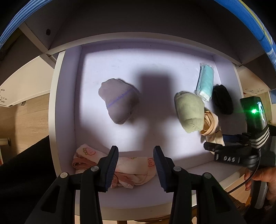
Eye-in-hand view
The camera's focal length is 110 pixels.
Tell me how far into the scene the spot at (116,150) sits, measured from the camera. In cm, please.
The spot at (116,150) sits about 10.2 cm away.
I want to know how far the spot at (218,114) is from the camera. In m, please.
Its depth is about 0.264 m.
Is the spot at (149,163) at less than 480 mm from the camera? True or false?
True
